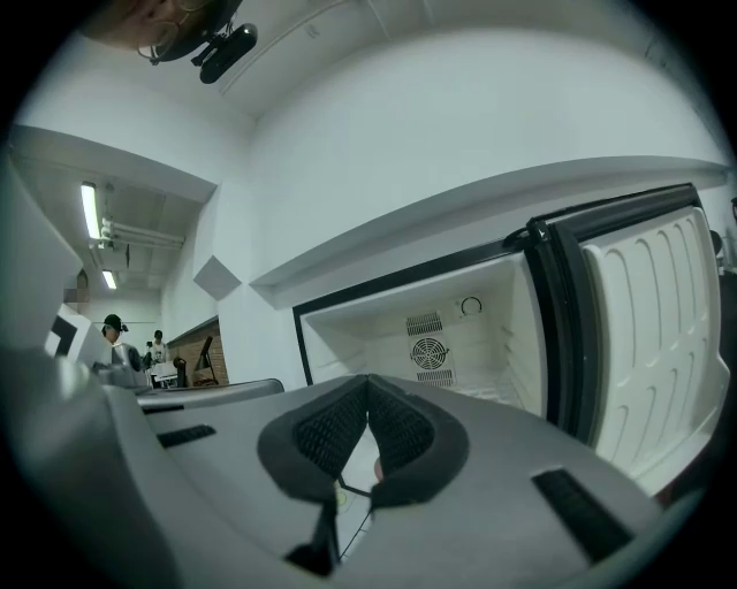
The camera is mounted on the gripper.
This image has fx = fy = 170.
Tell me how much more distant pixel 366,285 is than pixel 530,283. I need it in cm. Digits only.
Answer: 10.6
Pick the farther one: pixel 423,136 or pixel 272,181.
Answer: pixel 272,181
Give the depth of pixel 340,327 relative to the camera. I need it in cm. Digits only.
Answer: 41.0
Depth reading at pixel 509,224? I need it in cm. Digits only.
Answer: 47.0
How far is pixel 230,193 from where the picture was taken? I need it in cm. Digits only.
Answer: 75.0
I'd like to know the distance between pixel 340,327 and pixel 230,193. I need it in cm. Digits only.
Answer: 101.3
